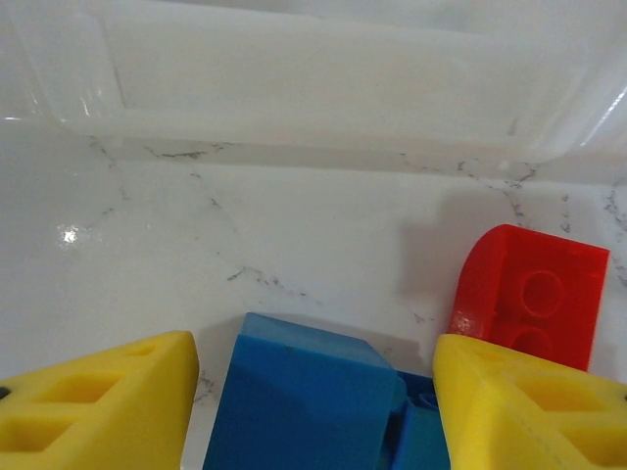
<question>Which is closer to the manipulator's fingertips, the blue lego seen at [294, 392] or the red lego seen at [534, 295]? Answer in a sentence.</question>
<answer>Weighing the blue lego seen at [294, 392] against the red lego seen at [534, 295], the one closer to the hand is the blue lego.</answer>
